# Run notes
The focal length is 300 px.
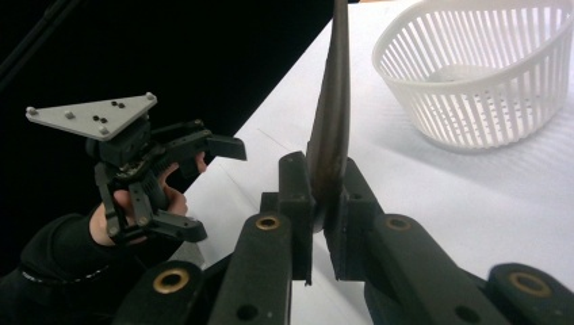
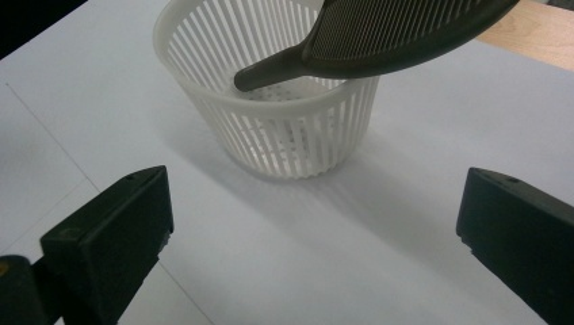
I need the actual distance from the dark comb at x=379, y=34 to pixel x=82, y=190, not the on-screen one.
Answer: Roughly 25.6 cm in a straight line.
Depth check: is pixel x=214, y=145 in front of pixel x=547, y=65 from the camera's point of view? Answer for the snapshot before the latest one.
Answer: No.
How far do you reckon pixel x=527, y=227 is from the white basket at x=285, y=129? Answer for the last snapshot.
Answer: Roughly 10.6 cm in a straight line.
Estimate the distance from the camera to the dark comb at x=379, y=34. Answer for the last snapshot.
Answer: Its depth is about 11.4 cm.
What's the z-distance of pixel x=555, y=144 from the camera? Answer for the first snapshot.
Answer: Looks like 22.8 cm.
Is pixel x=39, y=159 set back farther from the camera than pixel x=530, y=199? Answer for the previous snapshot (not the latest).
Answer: Yes.
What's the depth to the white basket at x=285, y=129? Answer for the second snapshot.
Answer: 15.2 cm from the camera.
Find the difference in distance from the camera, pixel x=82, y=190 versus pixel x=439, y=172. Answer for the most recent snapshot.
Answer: 4.4 cm, approximately.
